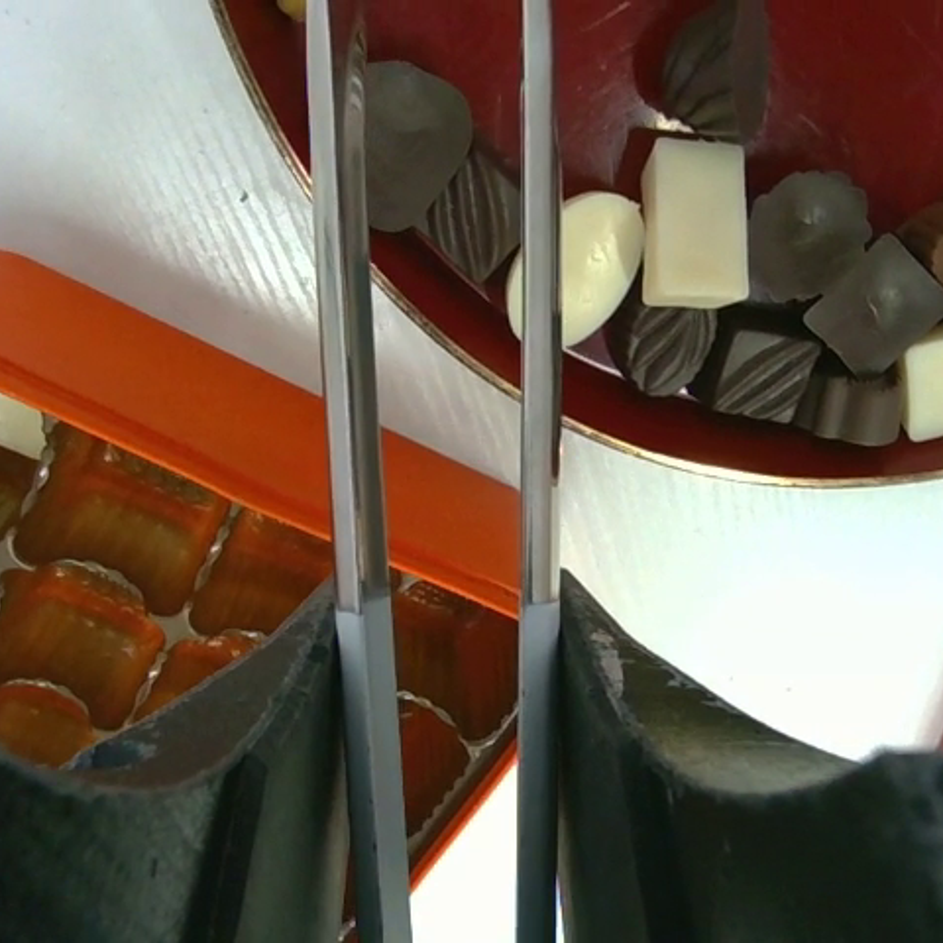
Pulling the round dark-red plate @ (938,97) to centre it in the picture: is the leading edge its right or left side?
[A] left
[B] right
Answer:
A
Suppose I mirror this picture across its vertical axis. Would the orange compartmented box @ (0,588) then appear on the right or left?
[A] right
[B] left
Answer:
A
